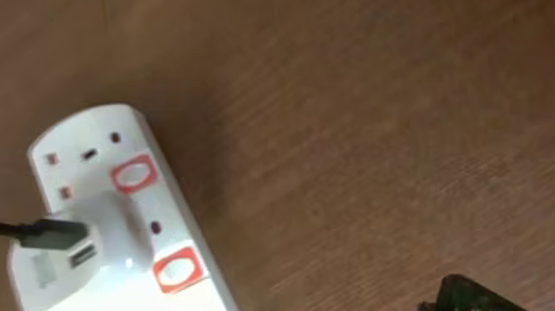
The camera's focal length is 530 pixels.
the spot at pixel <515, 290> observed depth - 24.5 cm
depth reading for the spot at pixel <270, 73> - 29.1 cm
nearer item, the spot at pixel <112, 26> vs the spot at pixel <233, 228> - the spot at pixel <233, 228>
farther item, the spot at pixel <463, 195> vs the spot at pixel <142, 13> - the spot at pixel <142, 13>
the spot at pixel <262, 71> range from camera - 29.2 cm
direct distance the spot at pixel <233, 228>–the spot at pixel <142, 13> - 14.8 cm
